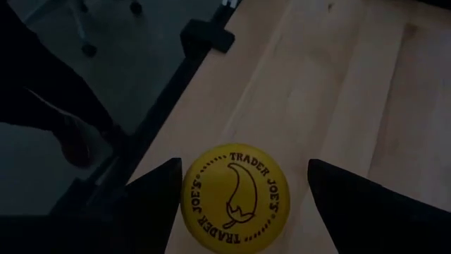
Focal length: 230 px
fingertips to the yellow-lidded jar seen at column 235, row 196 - 2.4cm
